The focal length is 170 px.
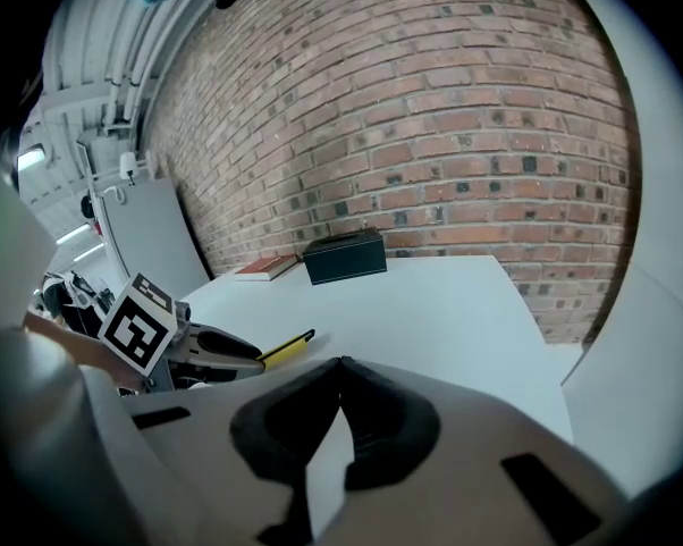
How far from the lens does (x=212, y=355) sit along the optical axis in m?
0.16

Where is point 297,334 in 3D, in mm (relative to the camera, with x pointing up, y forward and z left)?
(-111, 296, 79)

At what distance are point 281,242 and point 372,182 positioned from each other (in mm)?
435

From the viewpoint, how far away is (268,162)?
536 millimetres

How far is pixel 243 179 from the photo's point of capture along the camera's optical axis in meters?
0.62

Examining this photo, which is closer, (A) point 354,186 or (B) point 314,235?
(A) point 354,186

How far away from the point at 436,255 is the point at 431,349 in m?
0.33

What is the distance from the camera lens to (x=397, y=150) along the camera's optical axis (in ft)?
1.22

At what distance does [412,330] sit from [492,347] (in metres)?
0.11

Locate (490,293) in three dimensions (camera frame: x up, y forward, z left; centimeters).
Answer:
(-3.7, 24.8, -26.7)

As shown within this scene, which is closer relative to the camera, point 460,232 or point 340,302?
point 340,302

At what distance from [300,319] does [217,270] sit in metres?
1.12

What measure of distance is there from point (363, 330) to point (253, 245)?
72.9 centimetres

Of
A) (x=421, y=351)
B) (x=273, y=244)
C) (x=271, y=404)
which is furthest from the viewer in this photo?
(x=273, y=244)

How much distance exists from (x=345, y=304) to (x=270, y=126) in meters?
0.64

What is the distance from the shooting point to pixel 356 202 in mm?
484

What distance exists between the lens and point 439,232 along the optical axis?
0.42 metres

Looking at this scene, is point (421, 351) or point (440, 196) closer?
point (421, 351)

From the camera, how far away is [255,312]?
399mm

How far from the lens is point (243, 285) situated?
60.4cm

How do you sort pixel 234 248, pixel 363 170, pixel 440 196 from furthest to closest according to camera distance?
pixel 234 248 > pixel 363 170 > pixel 440 196

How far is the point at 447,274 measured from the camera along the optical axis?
344mm

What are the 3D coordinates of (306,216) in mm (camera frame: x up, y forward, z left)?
(199, 579, 122)
